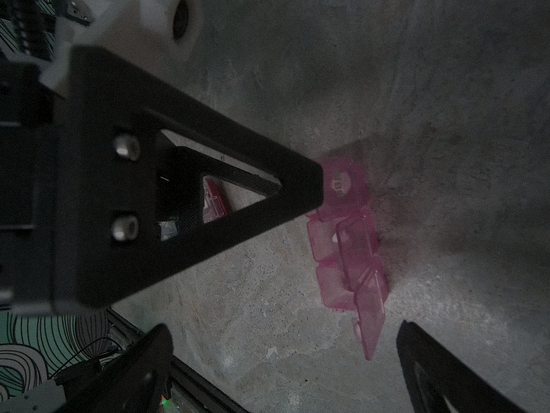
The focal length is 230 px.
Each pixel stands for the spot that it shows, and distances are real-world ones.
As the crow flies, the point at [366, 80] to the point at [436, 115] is 1.8 inches.
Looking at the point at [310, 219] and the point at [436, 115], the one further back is the point at [310, 219].
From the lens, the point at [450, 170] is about 4.7 inches away.
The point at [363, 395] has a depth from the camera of 6.6 inches.
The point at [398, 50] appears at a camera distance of 5.1 inches.
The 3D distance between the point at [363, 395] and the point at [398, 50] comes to 8.4 inches.
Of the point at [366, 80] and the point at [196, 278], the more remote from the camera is the point at [196, 278].
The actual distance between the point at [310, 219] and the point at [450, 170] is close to 3.2 inches.
